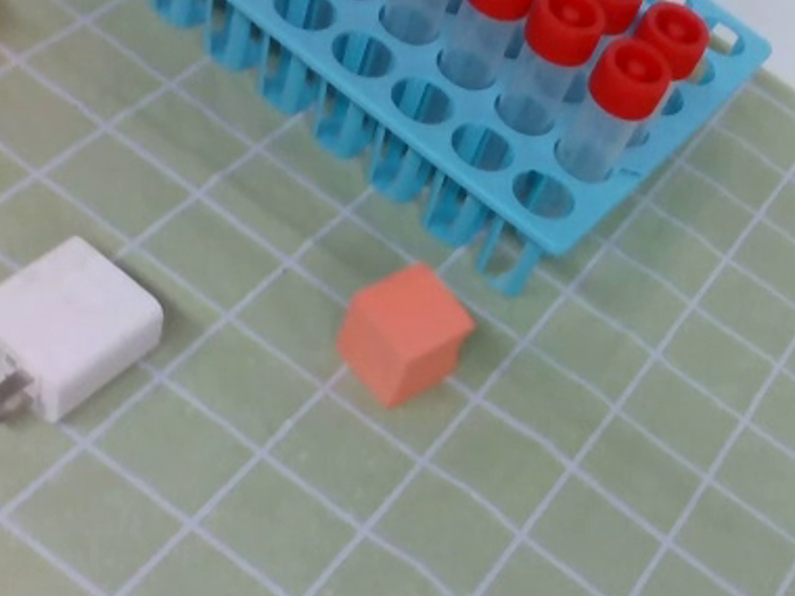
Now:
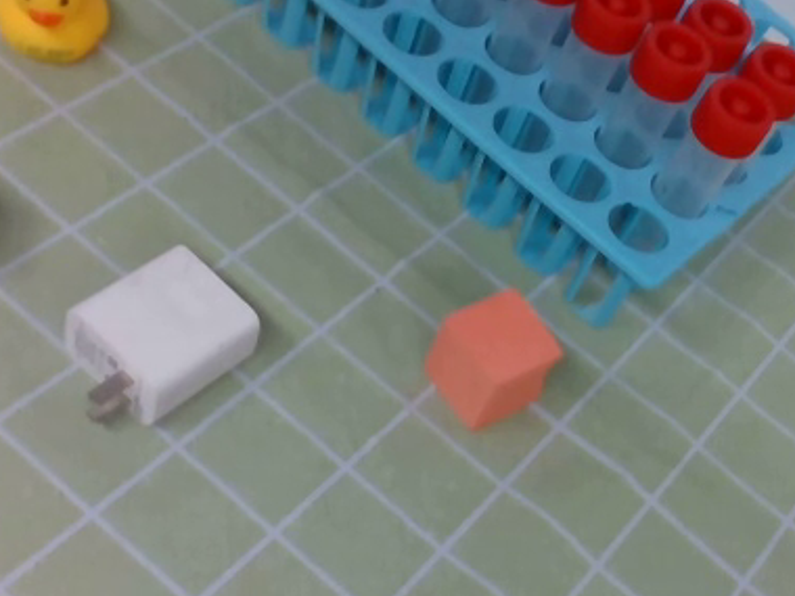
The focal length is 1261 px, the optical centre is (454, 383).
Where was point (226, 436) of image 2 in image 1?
[136, 428]
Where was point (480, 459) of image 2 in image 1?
[397, 435]
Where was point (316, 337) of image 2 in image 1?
[224, 323]
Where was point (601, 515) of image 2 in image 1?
[522, 484]
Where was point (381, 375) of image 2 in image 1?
[293, 357]
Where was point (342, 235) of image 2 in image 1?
[245, 217]
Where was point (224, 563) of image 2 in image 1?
[141, 558]
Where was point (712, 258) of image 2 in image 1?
[621, 220]
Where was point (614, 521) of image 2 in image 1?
[535, 489]
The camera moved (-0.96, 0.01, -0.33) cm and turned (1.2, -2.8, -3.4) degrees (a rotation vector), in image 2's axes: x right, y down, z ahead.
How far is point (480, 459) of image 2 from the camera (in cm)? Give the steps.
In image 1: (397, 435)
Lens distortion: small
With the camera's turn undone = (397, 435) rotated by (-1.2, 2.8, 3.4) degrees = (455, 460)
Parallax in x = 455 - 480 = -25 px
Pixels from centre = 455 - 454 = 1 px
Depth = (focal length * move right - pixels from centre * move ahead) / parallax = (1261 * (-0.96) - 1 * (-0.33)) / (-25) = (-1210.56 - (-0.33)) / (-25) = -1210.23 / (-25) = 48.4 cm
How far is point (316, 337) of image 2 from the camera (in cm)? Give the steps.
In image 1: (224, 323)
Lens distortion: small
With the camera's turn undone = (224, 323) rotated by (-1.2, 2.8, 3.4) degrees = (290, 338)
Parallax in x = 290 - 316 = -26 px
Pixels from centre = 290 - 454 = -164 px
Depth = (focal length * move right - pixels from centre * move ahead) / parallax = (1261 * (-0.96) - (-164) * (-0.33)) / (-26) = (-1210.56 - 54.12) / (-26) = -1264.68 / (-26) = 48.6 cm
